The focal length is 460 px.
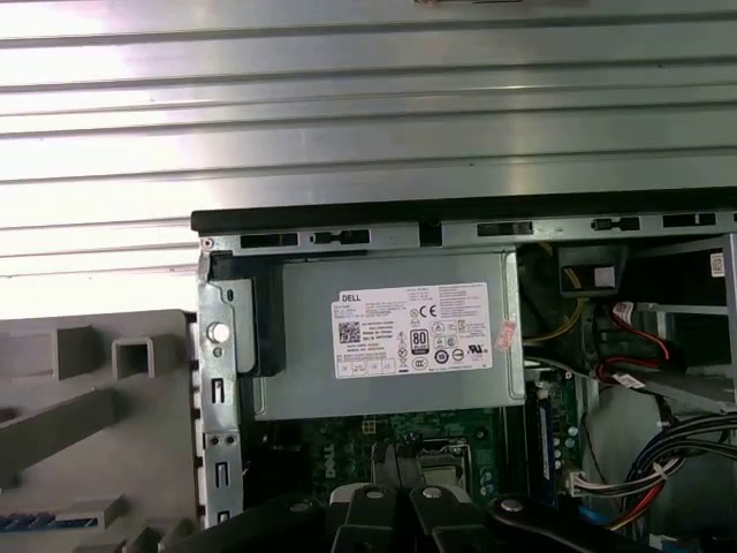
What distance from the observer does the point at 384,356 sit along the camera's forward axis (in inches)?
8.78

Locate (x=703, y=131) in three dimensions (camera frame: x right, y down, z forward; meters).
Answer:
(0.289, -0.130, 0.388)

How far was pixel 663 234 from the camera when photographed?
219mm

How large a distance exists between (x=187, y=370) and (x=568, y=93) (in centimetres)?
39.5

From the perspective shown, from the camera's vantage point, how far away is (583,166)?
38.6cm

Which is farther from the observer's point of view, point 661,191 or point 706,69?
point 706,69

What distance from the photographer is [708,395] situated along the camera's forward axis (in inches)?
9.71

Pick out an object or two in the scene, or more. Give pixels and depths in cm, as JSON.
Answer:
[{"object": "paper label", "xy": [416, 331], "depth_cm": 22.4}]

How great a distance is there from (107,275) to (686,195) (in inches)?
15.84

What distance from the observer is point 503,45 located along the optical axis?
38.8cm

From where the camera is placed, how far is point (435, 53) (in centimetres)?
38.7

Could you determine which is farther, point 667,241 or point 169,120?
point 169,120

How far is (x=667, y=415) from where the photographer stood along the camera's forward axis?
327 mm

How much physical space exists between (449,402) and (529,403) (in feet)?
0.526

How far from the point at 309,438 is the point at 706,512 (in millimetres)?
336

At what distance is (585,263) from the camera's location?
23.0 cm

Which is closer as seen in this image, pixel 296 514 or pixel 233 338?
pixel 296 514

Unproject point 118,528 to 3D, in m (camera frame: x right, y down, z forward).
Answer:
(-0.200, 0.197, 0.363)
